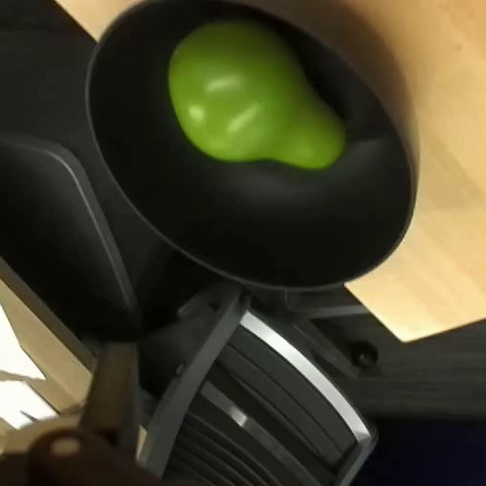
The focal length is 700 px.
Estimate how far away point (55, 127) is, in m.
1.24
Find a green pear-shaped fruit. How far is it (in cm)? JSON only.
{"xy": [254, 113], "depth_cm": 33.3}
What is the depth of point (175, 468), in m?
1.26
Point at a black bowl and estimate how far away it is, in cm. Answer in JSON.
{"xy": [292, 228], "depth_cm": 40.5}
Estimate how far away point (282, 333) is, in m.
1.38
